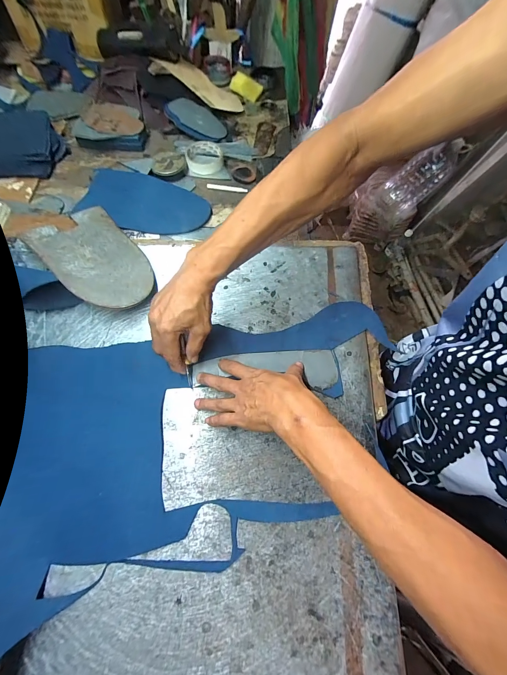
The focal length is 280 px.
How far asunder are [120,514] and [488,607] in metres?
0.36

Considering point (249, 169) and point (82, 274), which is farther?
point (249, 169)

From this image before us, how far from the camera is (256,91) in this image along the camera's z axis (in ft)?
2.60

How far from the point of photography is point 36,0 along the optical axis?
2.252 ft

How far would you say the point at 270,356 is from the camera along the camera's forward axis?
43.4 centimetres

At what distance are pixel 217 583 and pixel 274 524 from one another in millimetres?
90

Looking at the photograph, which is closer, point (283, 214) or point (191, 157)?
point (283, 214)

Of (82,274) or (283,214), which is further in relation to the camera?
(82,274)

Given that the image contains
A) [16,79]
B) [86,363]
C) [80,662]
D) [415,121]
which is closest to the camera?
[415,121]

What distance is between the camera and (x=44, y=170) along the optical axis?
0.61m

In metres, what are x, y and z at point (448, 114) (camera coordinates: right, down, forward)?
(0.152, -0.174, 0.217)

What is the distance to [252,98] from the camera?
79.3cm

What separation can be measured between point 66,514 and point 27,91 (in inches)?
39.80

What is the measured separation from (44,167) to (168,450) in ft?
2.17

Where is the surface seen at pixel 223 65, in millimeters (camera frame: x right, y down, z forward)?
(-86, -784, 803)

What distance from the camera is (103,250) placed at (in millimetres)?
493

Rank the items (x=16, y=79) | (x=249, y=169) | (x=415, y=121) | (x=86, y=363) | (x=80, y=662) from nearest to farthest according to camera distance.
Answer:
(x=415, y=121) < (x=80, y=662) < (x=86, y=363) < (x=249, y=169) < (x=16, y=79)

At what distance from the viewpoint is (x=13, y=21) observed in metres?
0.71

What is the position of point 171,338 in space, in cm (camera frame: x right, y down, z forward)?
(-10.3, 0.1, 34.9)

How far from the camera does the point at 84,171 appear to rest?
2.044ft

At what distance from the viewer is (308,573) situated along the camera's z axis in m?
0.33

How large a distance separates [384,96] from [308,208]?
11.5 cm

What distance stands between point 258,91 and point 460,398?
0.94 meters
